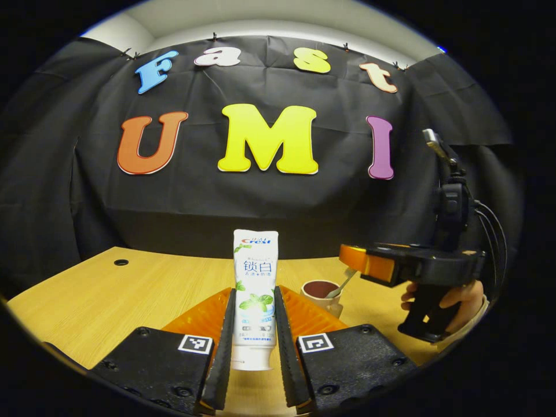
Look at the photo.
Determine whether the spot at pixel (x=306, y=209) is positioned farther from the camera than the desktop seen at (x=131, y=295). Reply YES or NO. YES
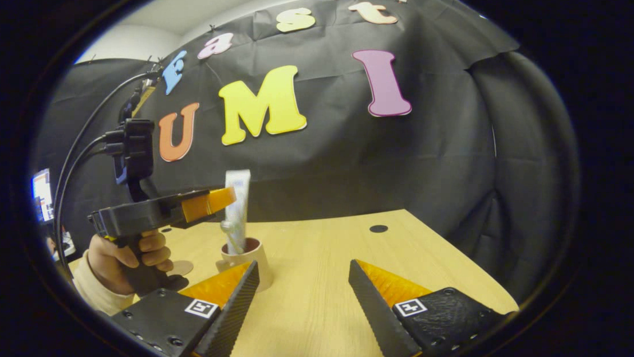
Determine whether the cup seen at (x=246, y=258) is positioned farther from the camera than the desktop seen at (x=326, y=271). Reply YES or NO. NO
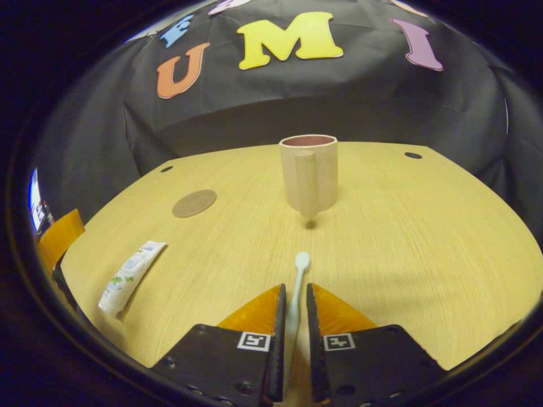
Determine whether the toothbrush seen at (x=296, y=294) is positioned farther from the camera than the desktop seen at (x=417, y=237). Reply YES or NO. NO
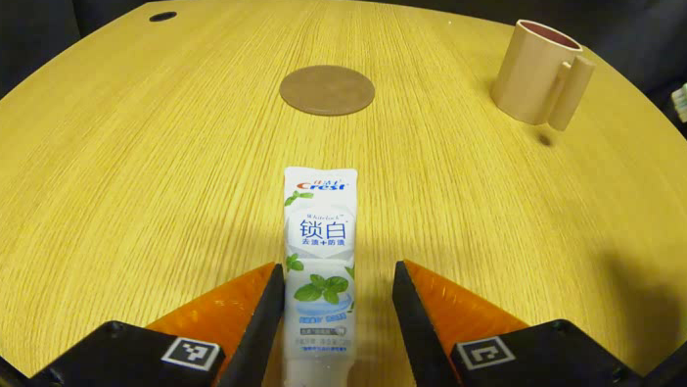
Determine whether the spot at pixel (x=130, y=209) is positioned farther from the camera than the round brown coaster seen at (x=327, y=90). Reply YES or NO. NO
